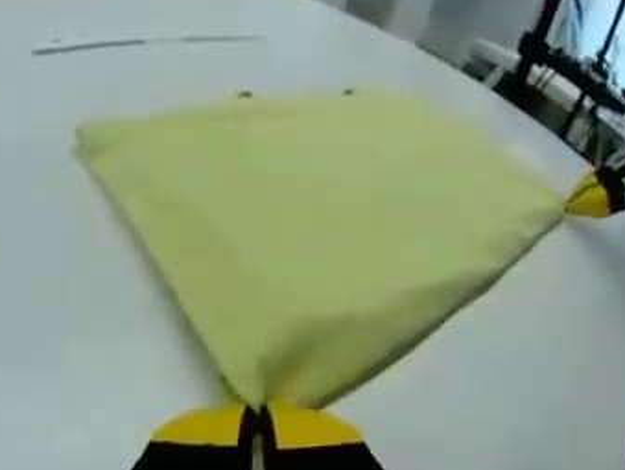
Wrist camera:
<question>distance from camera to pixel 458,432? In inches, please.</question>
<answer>5.5 in</answer>
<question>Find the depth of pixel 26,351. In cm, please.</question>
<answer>10.9 cm</answer>
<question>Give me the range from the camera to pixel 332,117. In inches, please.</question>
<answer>12.3 in</answer>
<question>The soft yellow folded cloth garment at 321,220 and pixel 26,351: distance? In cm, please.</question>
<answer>14.9 cm</answer>
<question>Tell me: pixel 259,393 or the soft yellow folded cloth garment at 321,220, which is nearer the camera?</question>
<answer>pixel 259,393</answer>
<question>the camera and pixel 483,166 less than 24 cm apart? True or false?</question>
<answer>false</answer>
